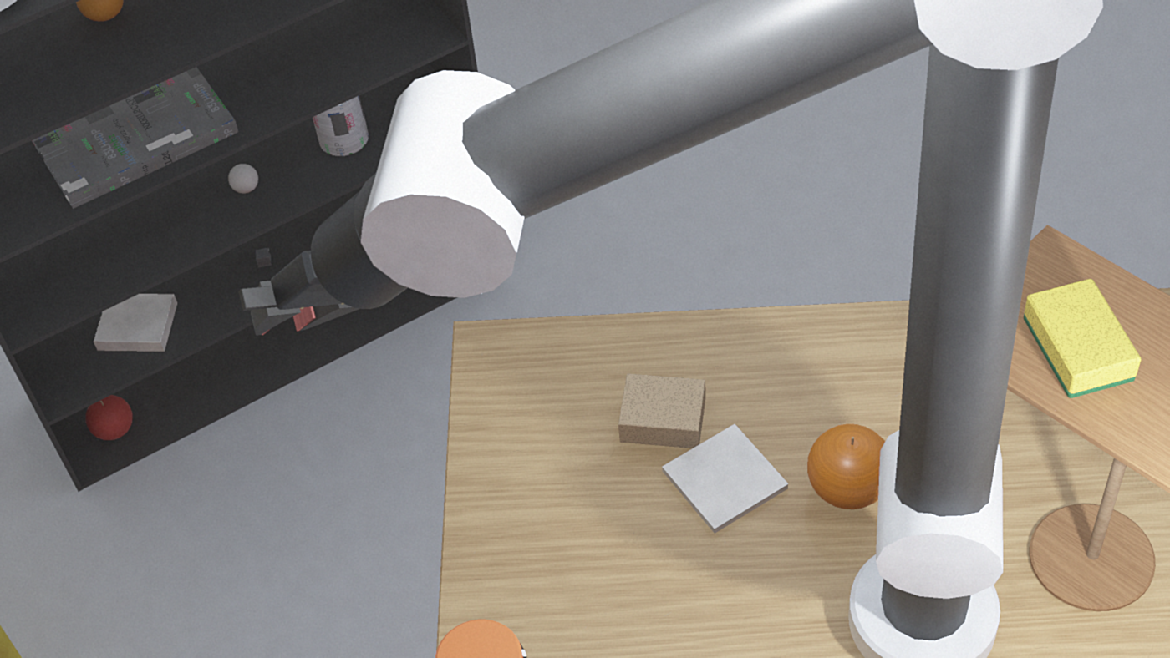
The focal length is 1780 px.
Question: How far into the scene is the sponge near [1081, 338], counting from the camera, in feet? Roughly is fine. Tell me briefly.
Answer: Roughly 5 feet from the viewpoint.

Question: Please estimate how far the surface at [251, 246] lies from the sponge near [1081, 338]. Measure in feet. Roughly is fine. Tell me briefly.
Answer: Just about 5 feet.

Question: depth check: the tile near [724, 478] vs the surface at [251, 246], which is farther
Answer in a sentence.
Answer: It's the surface at [251, 246].

Question: Say whether the box near [662, 411] is located less than 3.2 feet from the camera that shot this.
Answer: no

Question: Give me the depth of the surface at [867, 53]. Measure in feet. Roughly is fine. Tell me briefly.
Answer: Estimated at 3 feet.

